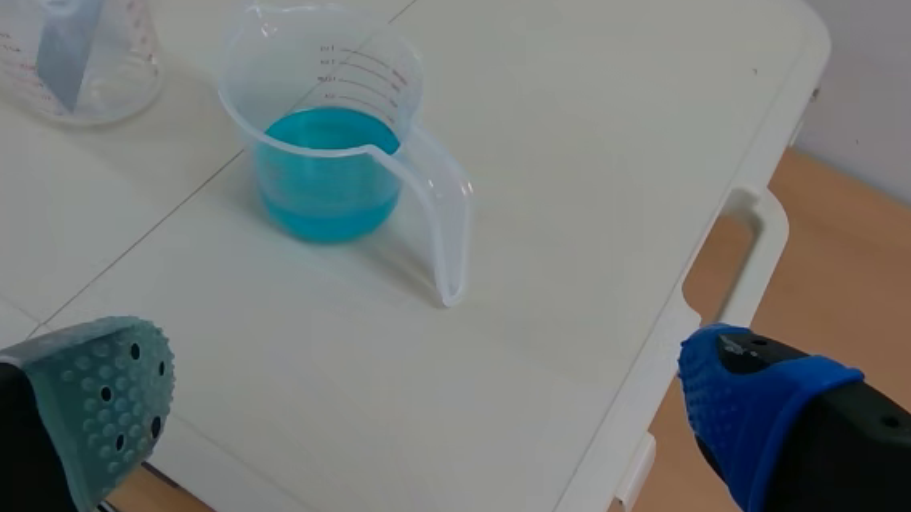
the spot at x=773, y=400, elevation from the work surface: 21.9 centimeters
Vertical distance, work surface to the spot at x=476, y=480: 0.0 centimeters
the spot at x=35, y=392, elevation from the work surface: 21.1 centimeters
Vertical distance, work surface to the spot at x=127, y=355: 20.0 centimeters
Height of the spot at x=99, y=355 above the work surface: 20.5 centimeters
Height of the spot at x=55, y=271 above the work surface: 0.0 centimeters
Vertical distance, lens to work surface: 29.6 centimeters
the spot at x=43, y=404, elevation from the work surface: 20.9 centimeters
